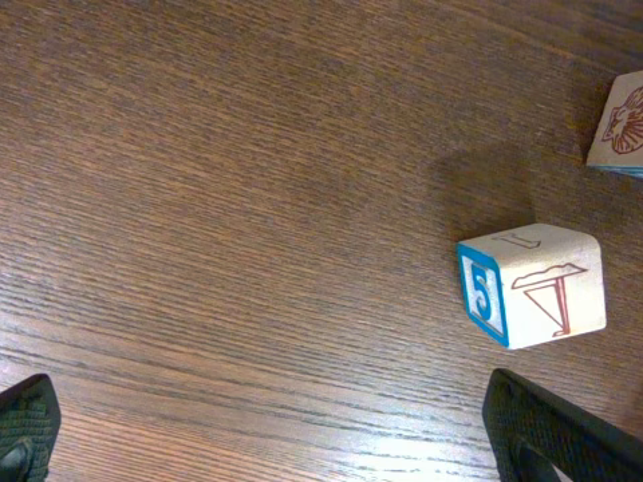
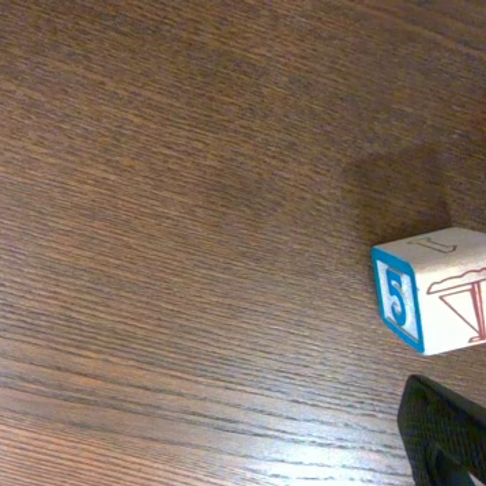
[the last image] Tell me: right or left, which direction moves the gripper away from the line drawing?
left
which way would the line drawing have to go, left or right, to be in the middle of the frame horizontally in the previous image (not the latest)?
left
